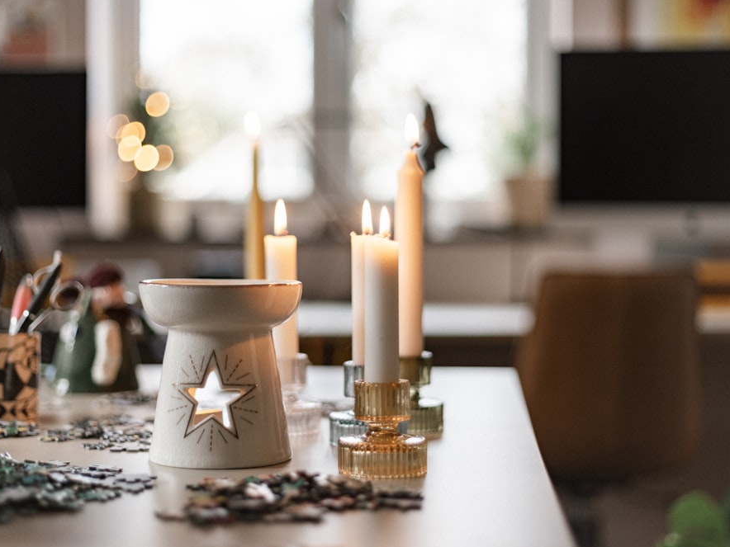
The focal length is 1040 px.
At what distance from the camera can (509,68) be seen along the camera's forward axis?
3680mm

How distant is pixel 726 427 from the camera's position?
307 centimetres

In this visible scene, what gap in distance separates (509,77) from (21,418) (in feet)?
9.84

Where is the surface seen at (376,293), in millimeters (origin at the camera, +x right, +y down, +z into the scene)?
(8, 14, 723)

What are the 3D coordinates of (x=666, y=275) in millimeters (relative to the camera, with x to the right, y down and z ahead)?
(611, 5, 2128)

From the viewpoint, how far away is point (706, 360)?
121 inches

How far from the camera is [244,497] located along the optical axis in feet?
1.99

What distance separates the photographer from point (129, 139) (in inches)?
139

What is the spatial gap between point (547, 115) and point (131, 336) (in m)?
2.79

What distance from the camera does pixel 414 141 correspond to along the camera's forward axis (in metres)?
0.86

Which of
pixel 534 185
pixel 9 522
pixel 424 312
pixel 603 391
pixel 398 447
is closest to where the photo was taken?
pixel 9 522

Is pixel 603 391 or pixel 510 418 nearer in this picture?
pixel 510 418

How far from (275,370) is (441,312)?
199 cm

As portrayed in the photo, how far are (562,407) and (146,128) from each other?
1922 mm

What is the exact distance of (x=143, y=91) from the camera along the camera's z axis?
11.4 ft

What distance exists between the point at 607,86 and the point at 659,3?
0.50 metres

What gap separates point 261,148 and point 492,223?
850 mm

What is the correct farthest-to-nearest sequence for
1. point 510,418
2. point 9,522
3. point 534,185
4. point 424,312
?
point 534,185
point 424,312
point 510,418
point 9,522

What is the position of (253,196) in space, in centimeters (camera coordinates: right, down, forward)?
(-11, -7, 101)

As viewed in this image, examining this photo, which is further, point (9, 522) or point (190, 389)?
point (190, 389)

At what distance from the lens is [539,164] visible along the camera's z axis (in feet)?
12.1

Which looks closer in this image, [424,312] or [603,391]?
[603,391]

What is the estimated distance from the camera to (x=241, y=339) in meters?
0.71
